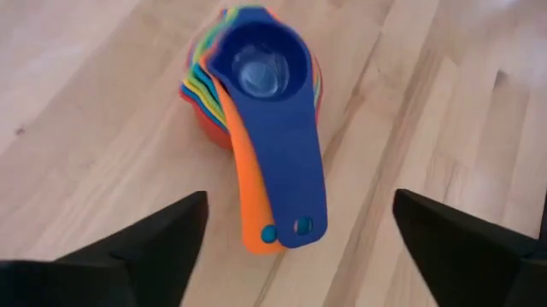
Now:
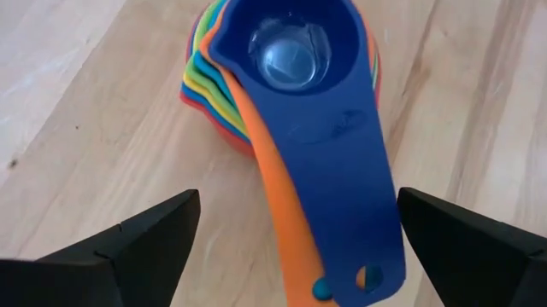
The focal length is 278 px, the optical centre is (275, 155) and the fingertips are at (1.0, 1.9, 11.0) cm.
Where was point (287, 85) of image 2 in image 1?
[257, 94]
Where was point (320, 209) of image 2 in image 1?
[273, 178]
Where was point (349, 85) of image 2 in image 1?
[298, 98]
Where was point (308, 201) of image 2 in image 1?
[267, 173]
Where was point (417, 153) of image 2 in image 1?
[349, 157]
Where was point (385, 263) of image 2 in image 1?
[314, 218]
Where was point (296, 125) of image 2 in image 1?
[262, 121]
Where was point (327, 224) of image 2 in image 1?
[278, 188]
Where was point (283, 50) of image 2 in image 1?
[256, 69]
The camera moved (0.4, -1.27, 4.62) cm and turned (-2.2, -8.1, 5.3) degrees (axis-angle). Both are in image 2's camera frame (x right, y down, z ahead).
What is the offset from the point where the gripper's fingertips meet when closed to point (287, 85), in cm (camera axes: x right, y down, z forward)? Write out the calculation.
Same point in image 1: (257, 94)
Lens distortion: small
Without the rotation = (257, 94) rotated by (2.2, 8.1, -5.3) degrees = (290, 83)
Parallax in x = 290 - 287 = 3 px, too small to triangulate
Estimated depth ~ 10.9 cm
Right of the camera = (x - centre x) * depth / focal length = (287 - 275) * 10.9 / 278 = 0.5 cm
Down from the camera = (y - centre y) * depth / focal length = (85 - 155) * 10.9 / 278 = -2.7 cm
Offset = (right, down, depth) - fingertips = (0.5, -2.7, 10.9) - (1.0, 1.9, 11.0) = (-0.5, -4.6, -0.1) cm
Between the fingers? no
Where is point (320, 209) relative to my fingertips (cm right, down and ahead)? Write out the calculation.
Same point in image 1: (273, 178)
Lens distortion: small
Without the rotation = (273, 178) rotated by (2.2, 8.1, -5.3) degrees = (314, 166)
Parallax in y = 166 - 209 = -43 px
Pixels from centre = 166 - 155 = 11 px
Depth = (focal length * move down - pixels from centre * move ahead) / parallax = (278 * (-1.27) - 11 * 4.62) / (-43) = (-353.06 - 50.82) / (-43) = -403.88 / (-43) = 9.4 cm
Right of the camera = (x - centre x) * depth / focal length = (320 - 275) * 9.4 / 278 = 1.5 cm
Down from the camera = (y - centre y) * depth / focal length = (209 - 155) * 9.4 / 278 = 1.8 cm
Offset = (right, down, depth) - fingertips = (1.5, 1.8, 9.4) - (1.0, 1.9, 11.0) = (0.5, -0.1, -1.6) cm
Between the fingers? yes
